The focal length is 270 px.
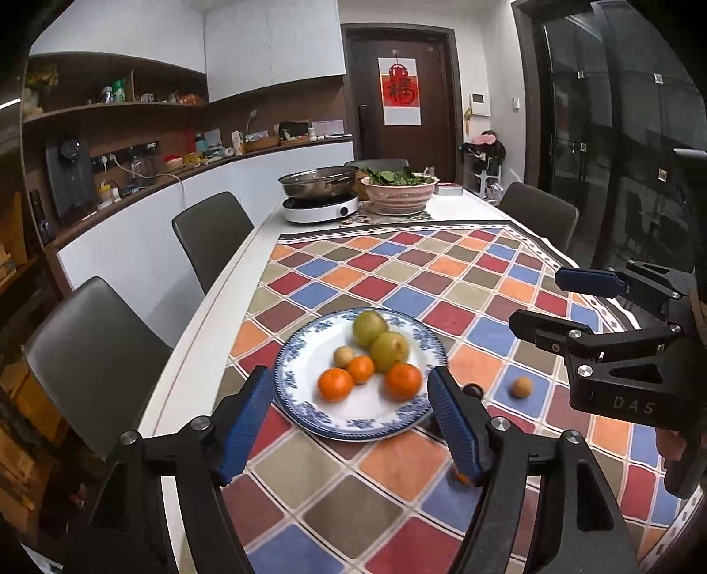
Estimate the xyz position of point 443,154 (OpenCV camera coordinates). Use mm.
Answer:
(860, -1347, 2142)

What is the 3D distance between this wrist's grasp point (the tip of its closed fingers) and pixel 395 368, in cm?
17.3

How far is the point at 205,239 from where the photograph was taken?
0.79m

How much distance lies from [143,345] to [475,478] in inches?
32.90

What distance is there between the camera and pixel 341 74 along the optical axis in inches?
54.77

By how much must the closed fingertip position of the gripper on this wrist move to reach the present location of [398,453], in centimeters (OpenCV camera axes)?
(4.9, 11.9, 11.0)

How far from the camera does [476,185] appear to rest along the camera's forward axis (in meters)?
1.97

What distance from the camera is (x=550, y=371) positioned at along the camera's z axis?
288 millimetres

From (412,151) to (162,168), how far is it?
2004 mm

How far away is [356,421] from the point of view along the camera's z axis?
0.879ft

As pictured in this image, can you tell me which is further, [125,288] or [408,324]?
[125,288]

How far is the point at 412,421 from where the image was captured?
0.26 meters

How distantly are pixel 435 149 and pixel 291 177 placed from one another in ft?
6.04

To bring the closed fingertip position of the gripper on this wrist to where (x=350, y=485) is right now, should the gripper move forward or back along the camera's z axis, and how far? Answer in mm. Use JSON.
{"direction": "forward", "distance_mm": 86}

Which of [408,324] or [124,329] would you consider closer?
[408,324]

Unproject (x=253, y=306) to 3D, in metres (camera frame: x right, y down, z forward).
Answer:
(-0.178, 0.011, 0.480)

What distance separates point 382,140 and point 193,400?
7.870 ft

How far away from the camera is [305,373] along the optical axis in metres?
0.33

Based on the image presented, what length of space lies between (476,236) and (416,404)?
1.805ft

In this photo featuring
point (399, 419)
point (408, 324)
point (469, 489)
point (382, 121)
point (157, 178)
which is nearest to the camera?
point (469, 489)

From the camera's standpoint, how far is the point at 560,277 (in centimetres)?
15.7

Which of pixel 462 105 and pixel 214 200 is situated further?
pixel 462 105

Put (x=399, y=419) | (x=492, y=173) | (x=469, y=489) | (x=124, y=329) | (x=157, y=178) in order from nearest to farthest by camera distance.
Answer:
(x=469, y=489), (x=399, y=419), (x=124, y=329), (x=157, y=178), (x=492, y=173)

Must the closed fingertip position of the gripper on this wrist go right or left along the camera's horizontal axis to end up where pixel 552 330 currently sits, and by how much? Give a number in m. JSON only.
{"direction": "right", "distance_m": 0.103}

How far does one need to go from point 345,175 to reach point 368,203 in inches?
10.17

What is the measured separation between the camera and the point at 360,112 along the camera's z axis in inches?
75.91

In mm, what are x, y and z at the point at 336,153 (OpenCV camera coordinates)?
(-100, -1051, 1742)
